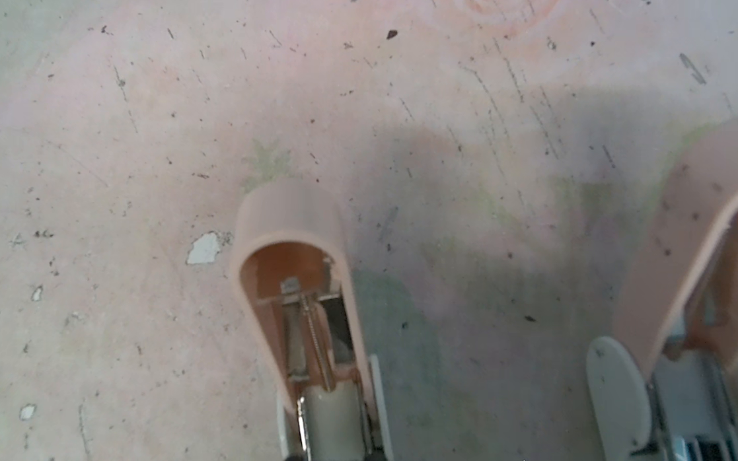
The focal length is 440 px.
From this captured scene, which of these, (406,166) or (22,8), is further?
(22,8)

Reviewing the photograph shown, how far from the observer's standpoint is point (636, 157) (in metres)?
0.153

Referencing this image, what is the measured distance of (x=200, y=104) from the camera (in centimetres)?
16.2

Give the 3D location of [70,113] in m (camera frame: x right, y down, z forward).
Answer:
(-0.116, -0.042, 0.162)

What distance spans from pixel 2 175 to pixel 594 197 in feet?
0.688

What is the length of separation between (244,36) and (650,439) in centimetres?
17.4

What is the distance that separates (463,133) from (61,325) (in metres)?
0.150

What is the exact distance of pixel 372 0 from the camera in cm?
17.1

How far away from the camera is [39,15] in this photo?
0.572ft

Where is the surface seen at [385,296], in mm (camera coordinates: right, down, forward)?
(5, 20, 143)

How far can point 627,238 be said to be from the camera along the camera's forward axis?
5.77 inches

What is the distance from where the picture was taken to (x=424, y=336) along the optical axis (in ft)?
0.459

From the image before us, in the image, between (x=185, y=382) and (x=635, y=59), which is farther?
(x=635, y=59)

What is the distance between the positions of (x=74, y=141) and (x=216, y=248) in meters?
0.071

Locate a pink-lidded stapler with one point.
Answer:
(296, 233)

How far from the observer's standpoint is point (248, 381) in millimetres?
137

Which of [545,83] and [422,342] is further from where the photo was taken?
[545,83]

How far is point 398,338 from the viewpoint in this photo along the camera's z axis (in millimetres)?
140
